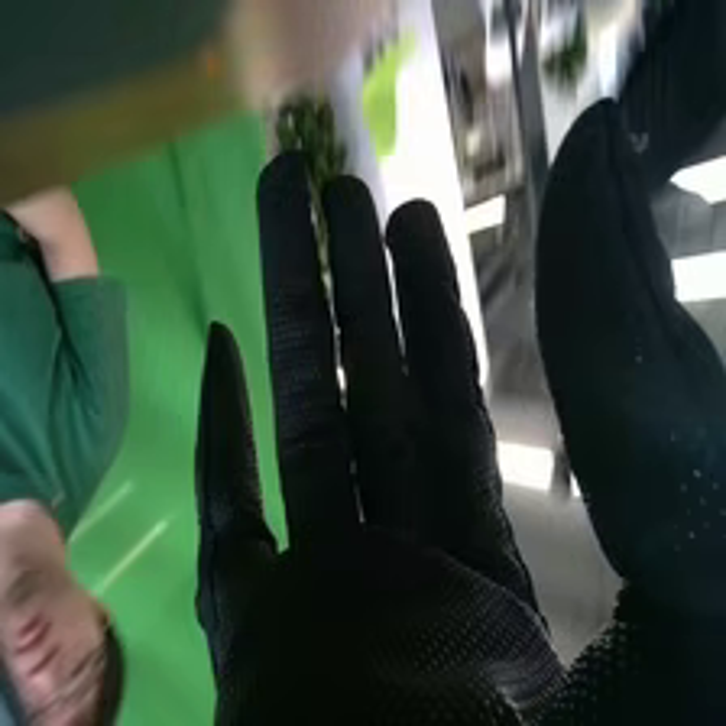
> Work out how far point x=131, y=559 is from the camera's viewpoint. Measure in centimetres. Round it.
Approx. 114 cm
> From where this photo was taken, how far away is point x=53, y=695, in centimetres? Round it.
Approx. 65 cm
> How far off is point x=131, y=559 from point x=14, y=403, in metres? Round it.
Approx. 0.58 m
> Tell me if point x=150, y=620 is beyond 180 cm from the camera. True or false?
False
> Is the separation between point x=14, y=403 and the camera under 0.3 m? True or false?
False
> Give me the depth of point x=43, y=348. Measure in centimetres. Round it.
Approx. 68 cm
